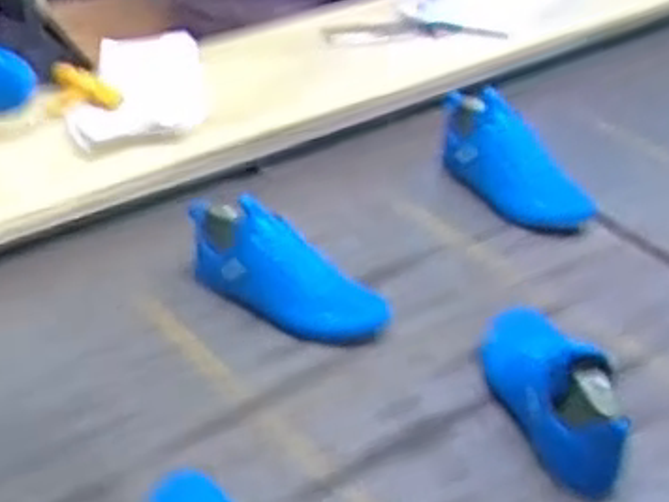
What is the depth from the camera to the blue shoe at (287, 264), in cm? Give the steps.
Edges: (188, 208), (376, 337)
Real size across the line of sight ≈ 23.8 cm
Apparent size = √((376 − 188)² + (337 − 208)²) = 228 px
Focal length ≈ 1100 px
Distance from the camera = focal length × real size / apparent size = 1100 × 23.8 / 228 = 114.8 cm
